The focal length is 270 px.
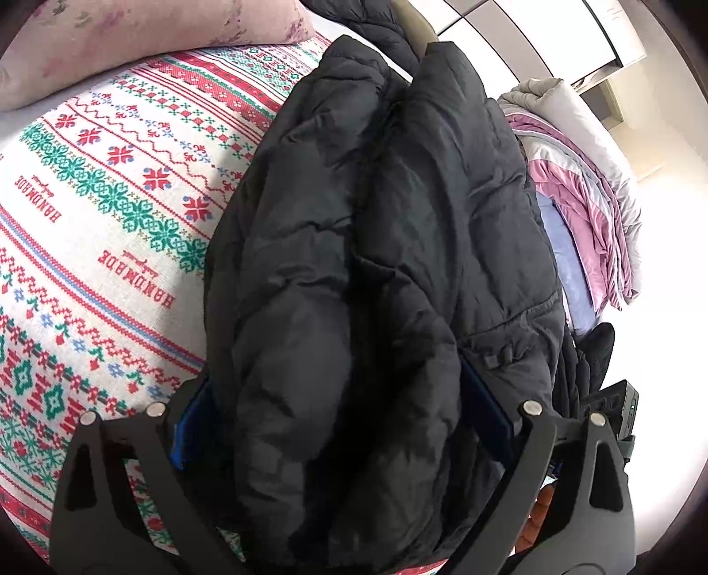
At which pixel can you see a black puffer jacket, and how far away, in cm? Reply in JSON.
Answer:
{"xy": [380, 265], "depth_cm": 9.2}

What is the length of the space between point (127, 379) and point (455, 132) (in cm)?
18.1

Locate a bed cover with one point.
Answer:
[102, 212]

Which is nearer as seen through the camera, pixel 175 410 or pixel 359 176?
pixel 175 410

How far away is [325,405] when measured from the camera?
2.81 inches

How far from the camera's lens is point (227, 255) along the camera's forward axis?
0.100 meters

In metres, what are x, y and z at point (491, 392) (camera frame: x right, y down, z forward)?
(0.050, 0.037, 0.076)

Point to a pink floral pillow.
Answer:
(132, 35)

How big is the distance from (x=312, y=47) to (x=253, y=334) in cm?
40.7

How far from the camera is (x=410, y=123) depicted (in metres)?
0.106

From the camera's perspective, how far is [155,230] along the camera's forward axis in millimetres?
104

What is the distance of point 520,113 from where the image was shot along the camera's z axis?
514 mm

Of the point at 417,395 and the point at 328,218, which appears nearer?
the point at 417,395

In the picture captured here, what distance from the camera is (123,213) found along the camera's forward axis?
9.4cm

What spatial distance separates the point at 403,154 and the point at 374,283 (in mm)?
57

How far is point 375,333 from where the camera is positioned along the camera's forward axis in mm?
89

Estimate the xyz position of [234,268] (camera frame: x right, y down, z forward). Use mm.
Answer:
(-41, -5, 97)

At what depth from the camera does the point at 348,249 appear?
0.095m

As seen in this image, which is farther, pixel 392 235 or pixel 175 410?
pixel 392 235
